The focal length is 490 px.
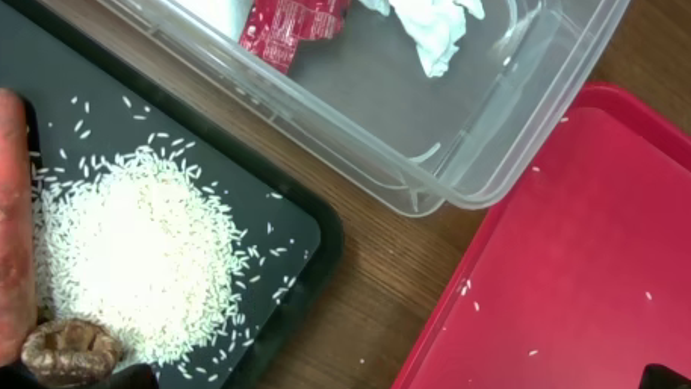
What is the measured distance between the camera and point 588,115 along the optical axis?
33.2 centimetres

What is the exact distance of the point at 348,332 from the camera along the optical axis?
312 millimetres

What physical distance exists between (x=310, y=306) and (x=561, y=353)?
17.7 cm

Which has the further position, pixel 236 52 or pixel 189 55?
pixel 189 55

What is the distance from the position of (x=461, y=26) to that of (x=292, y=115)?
120 millimetres

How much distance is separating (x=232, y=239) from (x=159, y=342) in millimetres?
73

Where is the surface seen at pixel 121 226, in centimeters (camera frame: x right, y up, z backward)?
(-12.8, -1.9, -29.9)

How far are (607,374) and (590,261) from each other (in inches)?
3.26

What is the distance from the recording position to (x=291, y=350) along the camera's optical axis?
30.8 centimetres

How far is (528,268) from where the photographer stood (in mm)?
323

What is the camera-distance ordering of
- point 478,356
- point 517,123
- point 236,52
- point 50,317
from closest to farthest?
point 236,52
point 517,123
point 50,317
point 478,356

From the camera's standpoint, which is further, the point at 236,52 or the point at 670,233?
the point at 670,233

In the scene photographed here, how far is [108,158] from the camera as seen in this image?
0.986 feet

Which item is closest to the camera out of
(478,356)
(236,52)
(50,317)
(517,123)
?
(236,52)

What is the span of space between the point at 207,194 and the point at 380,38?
14.4cm

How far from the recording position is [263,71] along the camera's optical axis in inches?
8.27

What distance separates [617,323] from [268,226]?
0.25m

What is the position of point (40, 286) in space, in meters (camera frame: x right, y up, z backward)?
(-0.171, -0.052, -0.294)

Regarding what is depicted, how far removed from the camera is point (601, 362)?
325 millimetres

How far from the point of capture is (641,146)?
1.103 ft

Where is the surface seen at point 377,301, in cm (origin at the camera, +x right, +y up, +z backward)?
(2.1, -6.9, -31.4)

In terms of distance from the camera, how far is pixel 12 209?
276 mm

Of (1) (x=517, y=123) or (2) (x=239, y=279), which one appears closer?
(1) (x=517, y=123)
